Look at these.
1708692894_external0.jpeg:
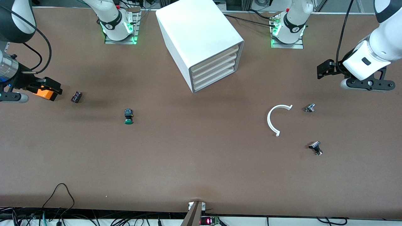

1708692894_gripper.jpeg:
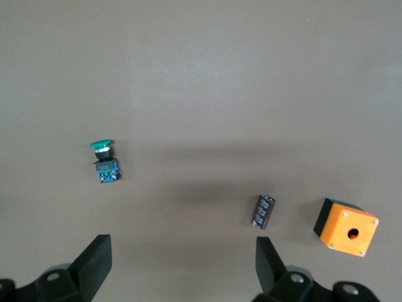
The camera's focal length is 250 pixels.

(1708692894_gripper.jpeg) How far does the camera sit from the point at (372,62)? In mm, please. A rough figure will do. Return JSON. {"estimate_mm": 451}
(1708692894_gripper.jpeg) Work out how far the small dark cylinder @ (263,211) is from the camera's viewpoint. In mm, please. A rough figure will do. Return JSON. {"estimate_mm": 479}
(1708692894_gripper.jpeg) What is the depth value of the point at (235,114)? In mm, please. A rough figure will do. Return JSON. {"estimate_mm": 470}
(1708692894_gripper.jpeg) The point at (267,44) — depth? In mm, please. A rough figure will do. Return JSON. {"estimate_mm": 447}
